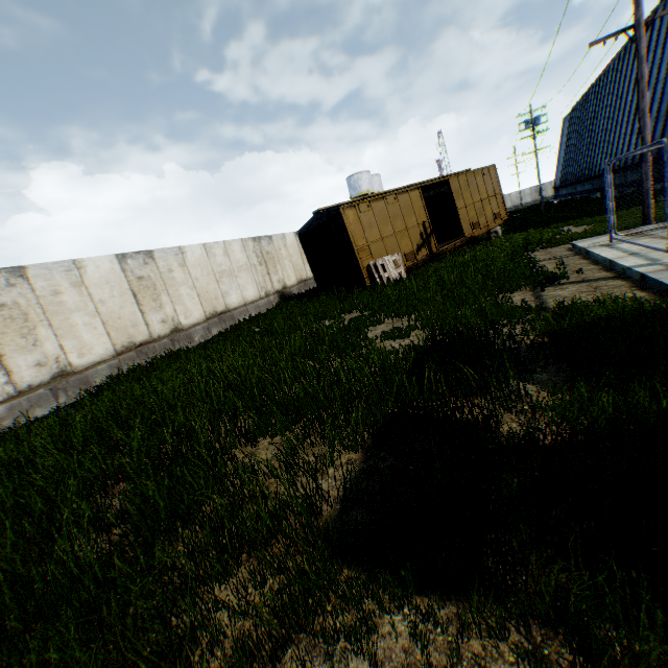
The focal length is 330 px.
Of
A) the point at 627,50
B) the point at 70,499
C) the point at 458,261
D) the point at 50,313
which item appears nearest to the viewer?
the point at 70,499

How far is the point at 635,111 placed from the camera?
78.9ft

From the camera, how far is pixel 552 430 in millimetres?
2865

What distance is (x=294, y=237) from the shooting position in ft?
65.1

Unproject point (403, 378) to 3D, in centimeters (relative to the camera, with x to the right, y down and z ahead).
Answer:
(92, 59, 443)

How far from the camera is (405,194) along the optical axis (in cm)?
1494

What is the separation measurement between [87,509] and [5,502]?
2.06m

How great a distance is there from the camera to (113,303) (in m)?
10.1

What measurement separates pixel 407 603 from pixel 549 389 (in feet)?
8.46

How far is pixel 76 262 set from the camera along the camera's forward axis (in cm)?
940

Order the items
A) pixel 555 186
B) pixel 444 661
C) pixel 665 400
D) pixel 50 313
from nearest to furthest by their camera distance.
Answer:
pixel 444 661 → pixel 665 400 → pixel 50 313 → pixel 555 186

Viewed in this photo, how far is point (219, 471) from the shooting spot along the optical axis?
3.65 metres

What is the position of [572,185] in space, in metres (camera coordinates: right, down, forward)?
(29.50, -18.40, 41.31)

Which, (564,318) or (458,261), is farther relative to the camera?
(458,261)

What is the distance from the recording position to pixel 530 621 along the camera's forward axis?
1710 mm

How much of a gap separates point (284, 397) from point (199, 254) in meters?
10.4

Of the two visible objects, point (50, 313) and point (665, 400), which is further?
point (50, 313)

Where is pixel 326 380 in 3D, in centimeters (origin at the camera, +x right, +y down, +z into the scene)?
(-11, 65, 469)

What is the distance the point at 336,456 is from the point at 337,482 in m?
0.41

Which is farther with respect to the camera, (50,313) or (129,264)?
(129,264)

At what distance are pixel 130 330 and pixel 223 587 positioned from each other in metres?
10.0

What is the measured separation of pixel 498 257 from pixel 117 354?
39.3ft

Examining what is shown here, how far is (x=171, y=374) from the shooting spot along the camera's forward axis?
7926 millimetres
